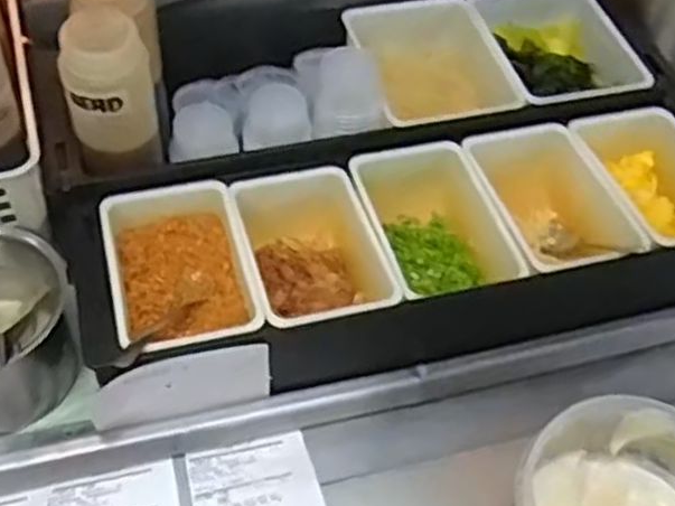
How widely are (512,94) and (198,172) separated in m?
0.251

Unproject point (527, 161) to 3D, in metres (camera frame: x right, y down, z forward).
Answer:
(0.150, -0.072, 0.675)

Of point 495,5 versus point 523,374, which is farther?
point 495,5

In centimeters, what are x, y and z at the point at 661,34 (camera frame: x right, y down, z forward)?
(28.6, -19.3, 75.5)

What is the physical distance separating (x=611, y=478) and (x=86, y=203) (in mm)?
384

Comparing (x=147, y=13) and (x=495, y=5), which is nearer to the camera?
(x=147, y=13)

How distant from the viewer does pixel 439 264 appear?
632 millimetres

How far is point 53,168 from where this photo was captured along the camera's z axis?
1.912 feet

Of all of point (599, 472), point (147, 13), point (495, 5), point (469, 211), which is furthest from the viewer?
point (495, 5)

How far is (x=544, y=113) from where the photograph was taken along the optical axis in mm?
660

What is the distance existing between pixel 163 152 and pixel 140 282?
0.336 feet

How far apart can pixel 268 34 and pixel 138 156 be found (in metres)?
0.235

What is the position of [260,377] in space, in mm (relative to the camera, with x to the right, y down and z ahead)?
(-50, 80, 546)

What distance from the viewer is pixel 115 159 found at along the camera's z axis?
1.925 feet

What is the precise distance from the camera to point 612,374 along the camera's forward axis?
61.1 cm

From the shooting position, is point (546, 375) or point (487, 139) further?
point (487, 139)

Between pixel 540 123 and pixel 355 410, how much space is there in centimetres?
26.9

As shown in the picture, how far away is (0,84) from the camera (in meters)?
0.552

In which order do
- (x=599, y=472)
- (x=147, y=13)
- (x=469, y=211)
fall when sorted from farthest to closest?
(x=469, y=211), (x=147, y=13), (x=599, y=472)

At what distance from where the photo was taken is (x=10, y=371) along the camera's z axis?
57.1cm

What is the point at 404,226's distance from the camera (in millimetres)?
665

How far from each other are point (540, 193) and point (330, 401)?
24.8 cm

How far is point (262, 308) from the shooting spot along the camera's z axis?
0.531 m
